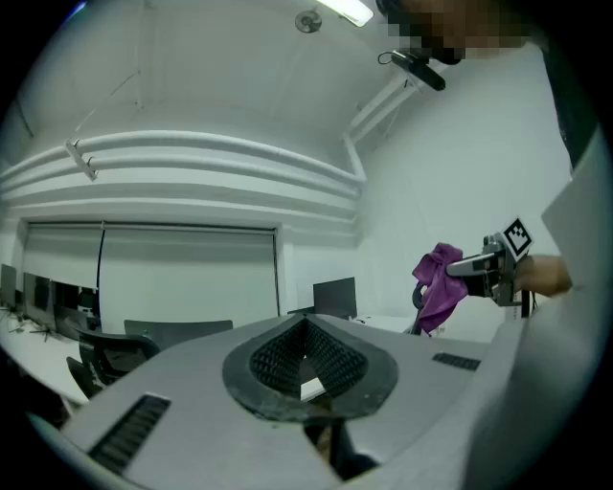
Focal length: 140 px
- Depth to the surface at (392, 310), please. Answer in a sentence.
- It's about 53.3 inches away.
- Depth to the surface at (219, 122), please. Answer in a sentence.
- It's about 45.2 inches away.
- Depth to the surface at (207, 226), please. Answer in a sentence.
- It's about 45.0 inches away.
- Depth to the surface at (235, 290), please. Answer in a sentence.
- It's about 45.9 inches away.
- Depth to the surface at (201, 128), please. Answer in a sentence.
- It's about 40.7 inches away.
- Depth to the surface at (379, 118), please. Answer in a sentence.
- It's about 50.5 inches away.
